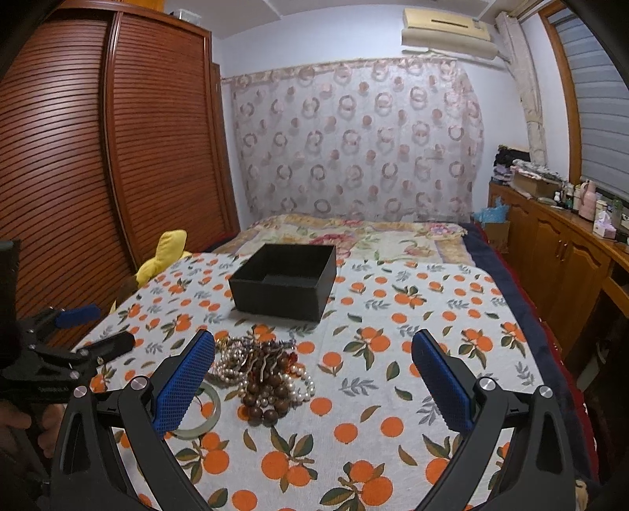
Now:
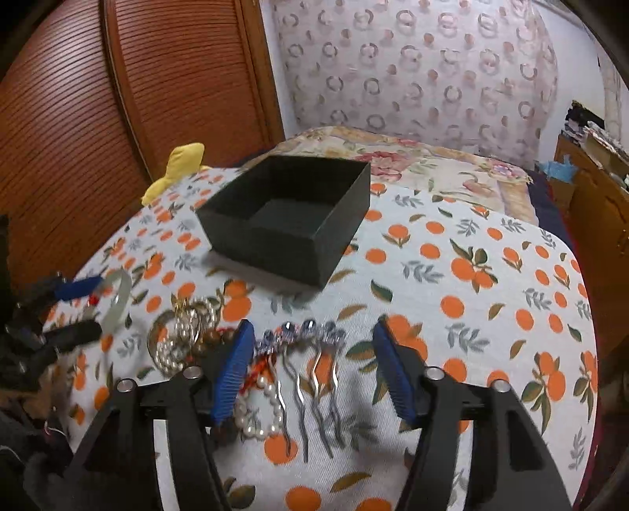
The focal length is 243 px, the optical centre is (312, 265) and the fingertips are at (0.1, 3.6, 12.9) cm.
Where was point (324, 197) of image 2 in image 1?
[305, 272]
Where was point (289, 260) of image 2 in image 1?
[299, 306]
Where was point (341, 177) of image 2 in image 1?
[317, 258]
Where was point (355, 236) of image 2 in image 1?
[331, 292]
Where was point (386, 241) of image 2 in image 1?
[351, 292]
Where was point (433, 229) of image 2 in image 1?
[380, 281]
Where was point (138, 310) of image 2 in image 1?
[178, 351]
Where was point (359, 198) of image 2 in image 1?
[331, 269]
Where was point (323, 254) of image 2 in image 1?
[319, 300]
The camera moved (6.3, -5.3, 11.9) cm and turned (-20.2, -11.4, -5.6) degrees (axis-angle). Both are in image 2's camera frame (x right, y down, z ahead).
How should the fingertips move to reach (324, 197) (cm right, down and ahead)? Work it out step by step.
In image 1: (305, 272)
Lens distortion: small
With the camera's turn undone = (305, 272) rotated by (20.2, 11.4, 5.6) degrees = (359, 184)
Parallax in x = 359 - 324 = 35 px
Pixels from centre = 359 - 312 = 47 px
Depth = (focal length · move right - pixels from centre · move ahead) / parallax = (243 · 6.3 - 47 · 11.9) / 35 = (1530.9 - 559.3) / 35 = 971.6 / 35 = 27.8 cm
Right of the camera ≈ 1.4 cm
Down from the camera ≈ -8.0 cm
From the fingertips = (right, down, depth) - fingertips = (1.4, -8.0, 27.8) - (0.1, 3.6, 12.9) = (1.3, -11.6, 14.9) cm
Is that point where the fingertips would close? no
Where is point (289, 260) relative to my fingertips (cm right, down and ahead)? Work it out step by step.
In image 1: (299, 306)
Lens distortion: small
With the camera's turn undone = (299, 306) rotated by (20.2, 11.4, 5.6) degrees = (348, 220)
Parallax in x = 348 - 289 = 59 px
Pixels from centre = 348 - 312 = 36 px
Depth = (focal length · move right - pixels from centre · move ahead) / parallax = (243 · 6.3 - 36 · 11.9) / 59 = (1530.9 - 428.4) / 59 = 1102.5 / 59 = 18.7 cm
Right of the camera = (x - centre x) · depth / focal length = (289 - 312) · 18.7 / 243 = -1.8 cm
Down from the camera = (y - centre y) · depth / focal length = (260 - 265) · 18.7 / 243 = -0.4 cm
From the fingertips = (right, down, depth) - fingertips = (-1.8, -0.4, 18.7) - (0.1, 3.6, 12.9) = (-1.9, -4.0, 5.8) cm
Is that point where the fingertips would close? no
